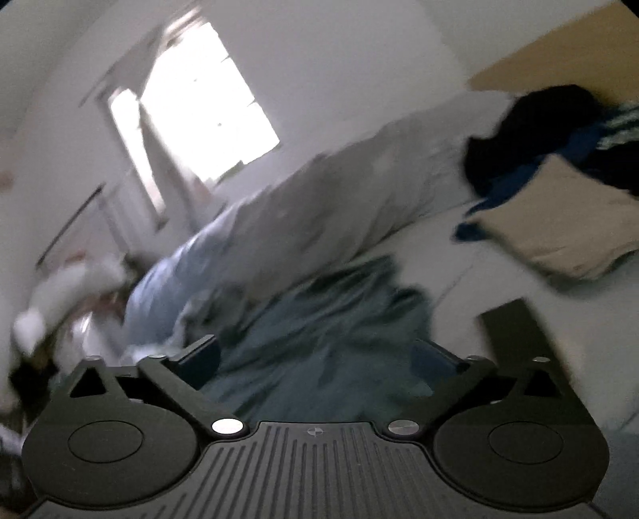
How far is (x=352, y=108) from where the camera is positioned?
1.282 metres

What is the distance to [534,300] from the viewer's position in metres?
0.269

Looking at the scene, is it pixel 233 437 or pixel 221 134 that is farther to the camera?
pixel 221 134

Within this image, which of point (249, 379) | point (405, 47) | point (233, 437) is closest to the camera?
point (233, 437)

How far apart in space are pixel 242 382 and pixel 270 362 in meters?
0.052

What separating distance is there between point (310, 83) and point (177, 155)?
29.93 inches

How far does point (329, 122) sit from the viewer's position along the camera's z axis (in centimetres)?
131.5

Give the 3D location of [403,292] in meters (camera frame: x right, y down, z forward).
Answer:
(0.124, 0.033, 0.420)

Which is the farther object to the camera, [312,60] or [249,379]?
[312,60]

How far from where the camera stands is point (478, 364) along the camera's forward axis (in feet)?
0.268

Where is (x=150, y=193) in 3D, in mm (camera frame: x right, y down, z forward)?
(-895, -406, 1396)

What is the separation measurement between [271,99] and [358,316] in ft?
4.231

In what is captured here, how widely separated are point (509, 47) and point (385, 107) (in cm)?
67.7

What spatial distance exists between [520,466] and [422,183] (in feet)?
2.492

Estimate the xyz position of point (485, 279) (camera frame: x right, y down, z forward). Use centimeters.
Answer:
(22.2, 1.3, 35.1)

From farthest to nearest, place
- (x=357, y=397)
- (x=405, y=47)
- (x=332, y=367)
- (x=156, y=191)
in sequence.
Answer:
(x=156, y=191) > (x=405, y=47) > (x=332, y=367) > (x=357, y=397)

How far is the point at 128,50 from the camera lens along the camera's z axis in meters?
1.150

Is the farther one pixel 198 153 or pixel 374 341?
pixel 198 153

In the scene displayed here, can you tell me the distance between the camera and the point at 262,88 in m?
1.273

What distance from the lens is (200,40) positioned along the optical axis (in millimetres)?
1237

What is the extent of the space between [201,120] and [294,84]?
0.546 m

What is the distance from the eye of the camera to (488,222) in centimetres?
42.2

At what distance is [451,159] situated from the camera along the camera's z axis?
0.708m
